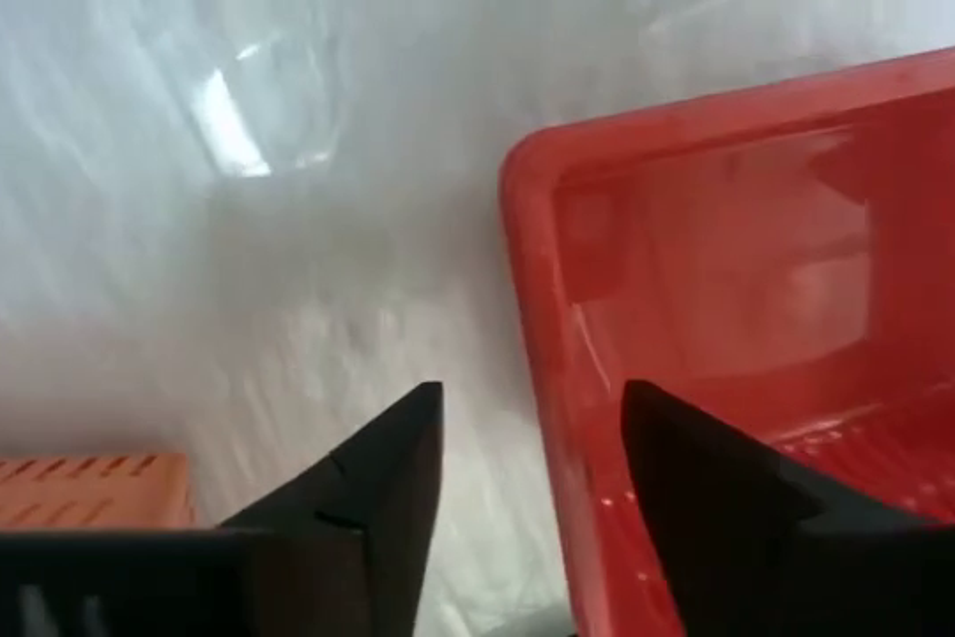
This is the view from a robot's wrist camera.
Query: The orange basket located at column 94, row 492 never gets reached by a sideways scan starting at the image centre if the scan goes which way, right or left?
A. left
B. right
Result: B
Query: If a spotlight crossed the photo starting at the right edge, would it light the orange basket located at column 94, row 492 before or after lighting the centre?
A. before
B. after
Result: B
